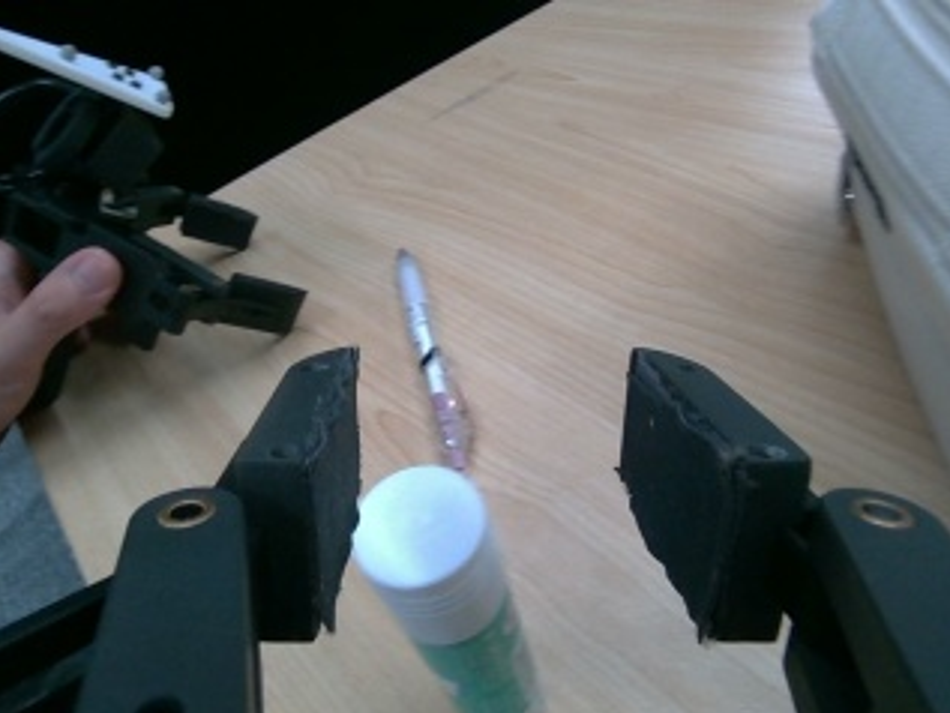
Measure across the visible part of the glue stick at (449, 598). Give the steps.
Physical size ≈ 2.3 cm
Edge pixels: (394, 614), (506, 582)
Size in pixels = √((506 − 394)² + (614 − 582)²) = 116 px
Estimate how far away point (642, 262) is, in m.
0.301
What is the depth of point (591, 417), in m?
0.246
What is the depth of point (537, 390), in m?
0.260
